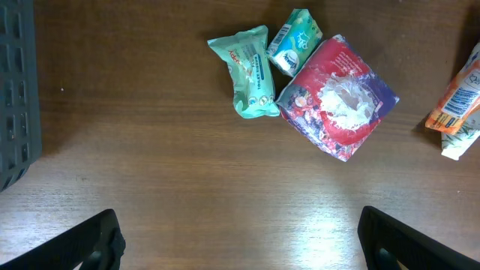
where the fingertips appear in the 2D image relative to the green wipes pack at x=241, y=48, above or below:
below
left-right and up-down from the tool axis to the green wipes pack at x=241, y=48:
right: 0.001 m; up: 0.036 m
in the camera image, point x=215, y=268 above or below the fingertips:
below
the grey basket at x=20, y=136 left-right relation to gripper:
left
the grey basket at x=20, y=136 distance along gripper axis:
0.183 m
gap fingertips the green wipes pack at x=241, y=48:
0.261 m
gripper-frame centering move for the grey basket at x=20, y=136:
left: 0.258 m; down: 0.053 m
